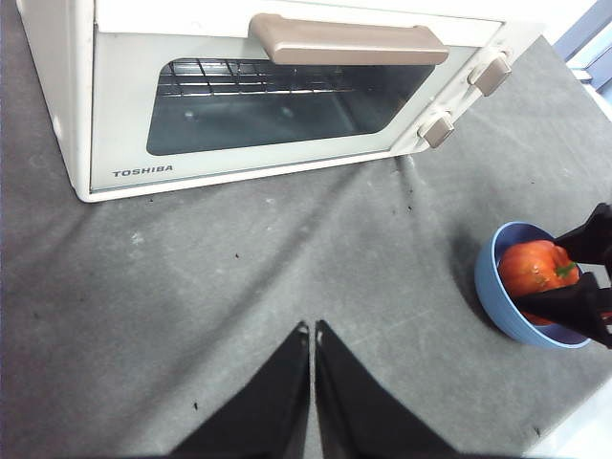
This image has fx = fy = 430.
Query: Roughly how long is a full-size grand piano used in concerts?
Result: A concert grand piano is about 2.7 metres long.
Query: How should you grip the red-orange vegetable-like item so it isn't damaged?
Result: Gently, with light even pressure
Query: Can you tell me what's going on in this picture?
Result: A white toaster oven sits on a grey surface while a black gripper at the right reaches into a blue bowl holding a red-orange item with a green stem.
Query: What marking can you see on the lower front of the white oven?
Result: The word TOSHIBA is printed there in dark capital letters.
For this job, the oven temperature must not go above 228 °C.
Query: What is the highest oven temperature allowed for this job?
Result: 228 °C
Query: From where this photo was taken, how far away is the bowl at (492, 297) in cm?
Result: Around 42.1 centimeters
